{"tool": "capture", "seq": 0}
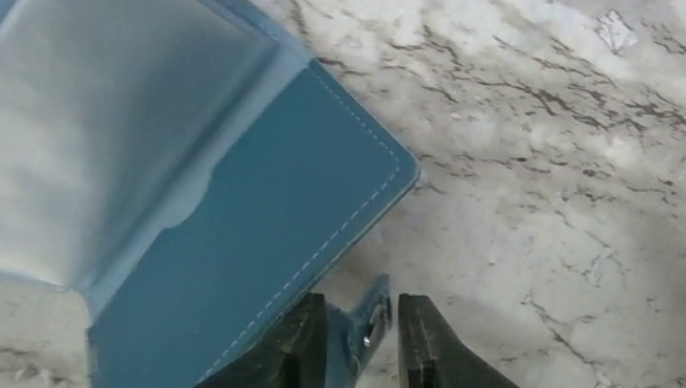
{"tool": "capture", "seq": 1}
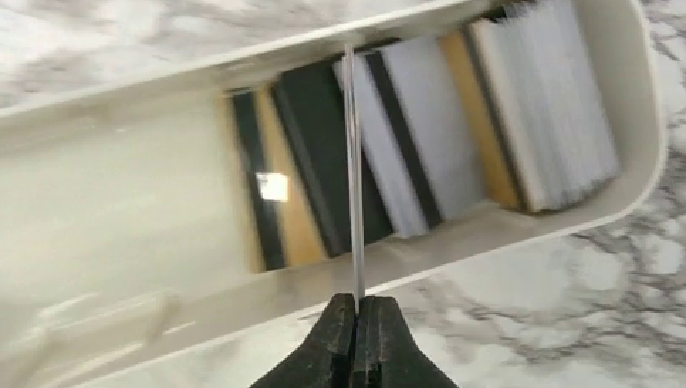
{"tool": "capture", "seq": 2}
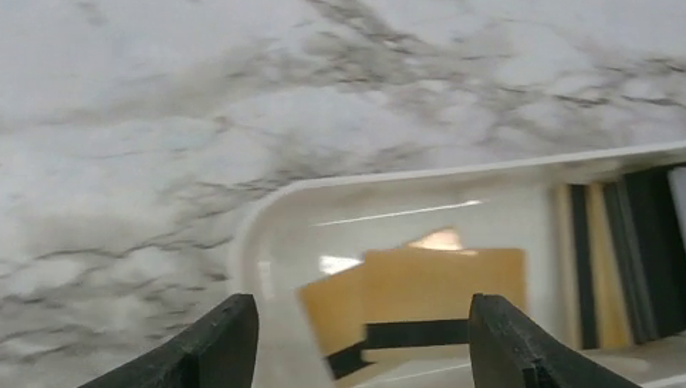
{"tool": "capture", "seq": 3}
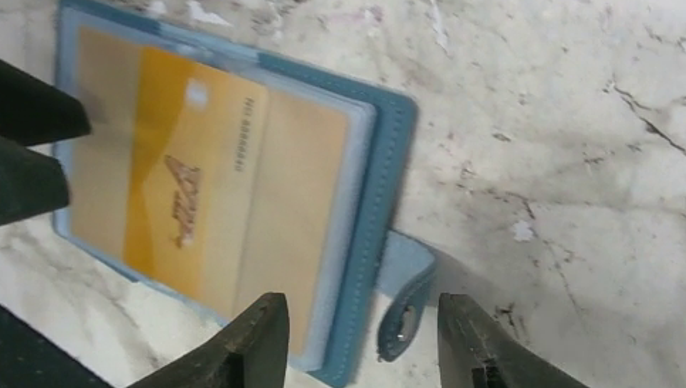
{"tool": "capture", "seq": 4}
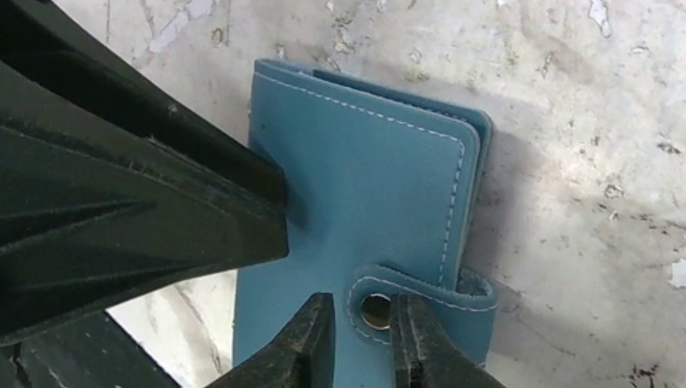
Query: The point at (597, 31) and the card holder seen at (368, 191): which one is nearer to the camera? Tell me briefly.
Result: The point at (597, 31), I think.
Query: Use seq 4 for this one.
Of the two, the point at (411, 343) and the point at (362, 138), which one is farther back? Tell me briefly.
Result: Looks like the point at (362, 138).
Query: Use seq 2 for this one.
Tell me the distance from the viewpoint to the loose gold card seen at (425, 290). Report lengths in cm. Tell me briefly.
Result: Depth: 30.6 cm.
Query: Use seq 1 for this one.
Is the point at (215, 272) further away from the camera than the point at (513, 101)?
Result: yes
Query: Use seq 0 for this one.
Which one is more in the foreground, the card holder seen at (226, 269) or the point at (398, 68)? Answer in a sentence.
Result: The closer one is the card holder seen at (226, 269).
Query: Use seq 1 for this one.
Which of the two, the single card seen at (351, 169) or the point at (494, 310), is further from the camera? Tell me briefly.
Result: The point at (494, 310), by depth.
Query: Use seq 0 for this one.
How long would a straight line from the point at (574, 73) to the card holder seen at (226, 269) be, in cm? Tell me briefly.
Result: Somewhere around 10.8 cm.
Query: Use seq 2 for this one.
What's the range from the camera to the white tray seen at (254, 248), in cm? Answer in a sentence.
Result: The white tray seen at (254, 248) sits about 30.0 cm away.
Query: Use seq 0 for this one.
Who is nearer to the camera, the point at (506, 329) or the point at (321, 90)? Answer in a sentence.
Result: Pretty sure it's the point at (321, 90).
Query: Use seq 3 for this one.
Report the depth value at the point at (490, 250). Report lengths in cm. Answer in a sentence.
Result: I'd say 17.7 cm.
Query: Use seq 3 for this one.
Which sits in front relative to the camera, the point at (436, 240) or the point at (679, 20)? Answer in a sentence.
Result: The nearer one is the point at (679, 20).
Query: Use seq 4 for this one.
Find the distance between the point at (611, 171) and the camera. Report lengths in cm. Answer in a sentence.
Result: I'd estimate 13.1 cm.
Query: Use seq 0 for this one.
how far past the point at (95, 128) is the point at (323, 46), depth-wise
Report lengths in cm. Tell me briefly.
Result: Something like 3.3 cm.
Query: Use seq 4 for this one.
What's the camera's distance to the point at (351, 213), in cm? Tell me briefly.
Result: Close to 15.8 cm.
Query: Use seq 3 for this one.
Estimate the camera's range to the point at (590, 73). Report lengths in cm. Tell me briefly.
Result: Looks like 15.4 cm.
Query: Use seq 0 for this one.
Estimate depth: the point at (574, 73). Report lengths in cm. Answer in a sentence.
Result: The depth is 16.9 cm.
